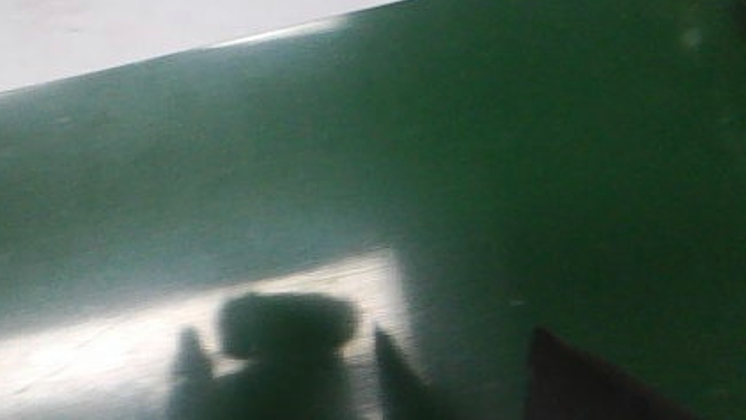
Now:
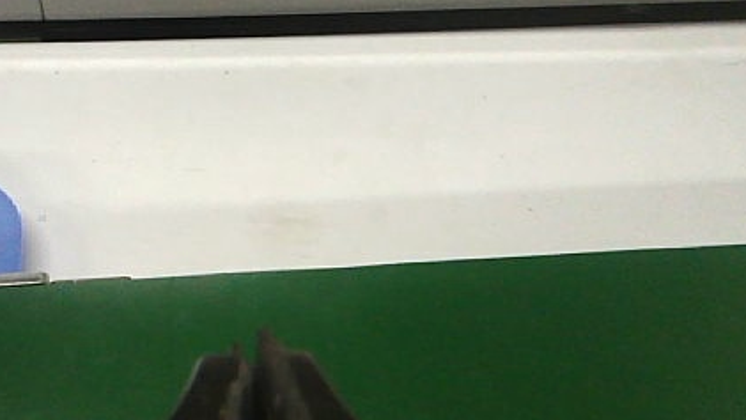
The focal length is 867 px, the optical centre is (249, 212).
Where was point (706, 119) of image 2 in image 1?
out of view
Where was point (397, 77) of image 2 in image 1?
out of view
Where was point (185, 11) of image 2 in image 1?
out of view
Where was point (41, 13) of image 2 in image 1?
out of view
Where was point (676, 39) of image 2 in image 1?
out of view
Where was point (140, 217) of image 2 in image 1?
out of view
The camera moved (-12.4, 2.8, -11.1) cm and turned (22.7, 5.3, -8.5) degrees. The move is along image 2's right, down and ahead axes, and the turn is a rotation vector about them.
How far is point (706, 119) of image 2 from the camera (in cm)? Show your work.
Same point in image 1: out of view, so can't triangulate
Estimated depth ~ 49.8 cm
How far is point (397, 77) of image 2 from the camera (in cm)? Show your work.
Same point in image 1: out of view, so can't triangulate
Estimated depth ~ 50.2 cm
